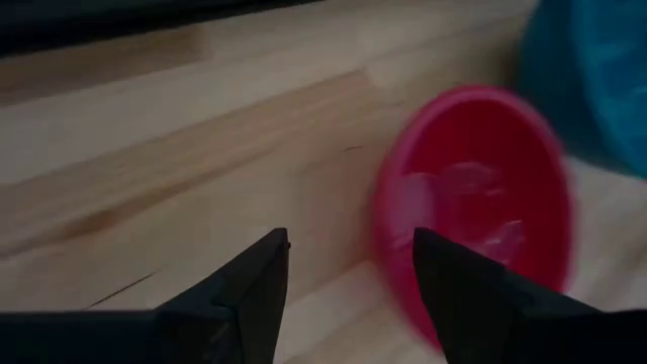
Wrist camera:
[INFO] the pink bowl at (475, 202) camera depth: 6.8 inches.
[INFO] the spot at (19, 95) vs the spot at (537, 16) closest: The spot at (19, 95).
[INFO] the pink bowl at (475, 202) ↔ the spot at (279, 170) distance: 4.1 inches.
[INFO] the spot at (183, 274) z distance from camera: 5.3 inches.
